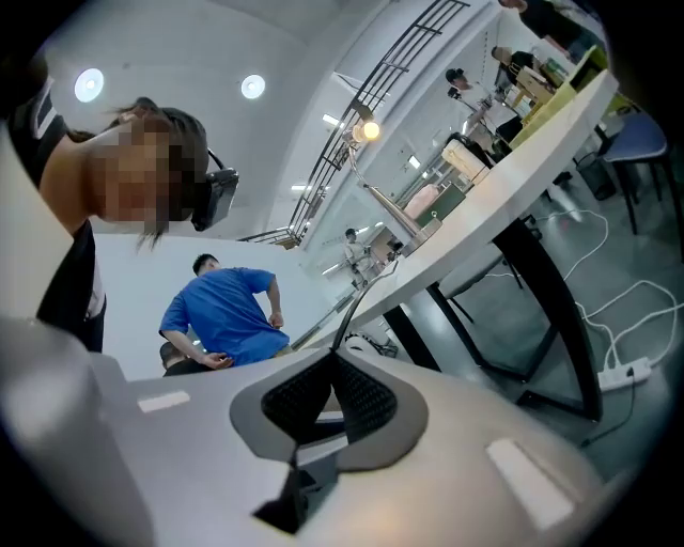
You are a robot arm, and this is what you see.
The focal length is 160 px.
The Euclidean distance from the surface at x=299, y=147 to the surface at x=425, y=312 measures 5.95 m.
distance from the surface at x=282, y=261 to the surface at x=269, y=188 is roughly 4.04 m
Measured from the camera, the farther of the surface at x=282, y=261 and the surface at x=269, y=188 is the surface at x=269, y=188.
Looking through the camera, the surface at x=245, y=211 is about 5.65 m away.
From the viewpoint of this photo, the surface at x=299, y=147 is 4.65 m away.
